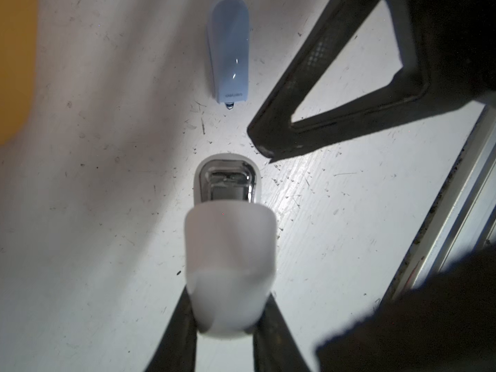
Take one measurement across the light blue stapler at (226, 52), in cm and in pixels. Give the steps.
Real size ≈ 2.5 cm
Edges: (209, 52), (248, 52)
Size in the image = 248 − 209 = 39 px
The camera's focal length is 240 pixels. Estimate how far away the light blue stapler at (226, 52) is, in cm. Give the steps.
Distance from the camera = focal length × real size / size in the image = 240 × 2.5 / 39 = 15.4 cm
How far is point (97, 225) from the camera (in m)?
0.175
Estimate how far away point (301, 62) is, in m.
0.075
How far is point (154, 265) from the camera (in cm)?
18.2
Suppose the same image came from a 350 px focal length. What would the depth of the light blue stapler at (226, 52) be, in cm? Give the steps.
Distance from the camera = focal length × real size / size in the image = 350 × 2.5 / 39 = 22.4 cm
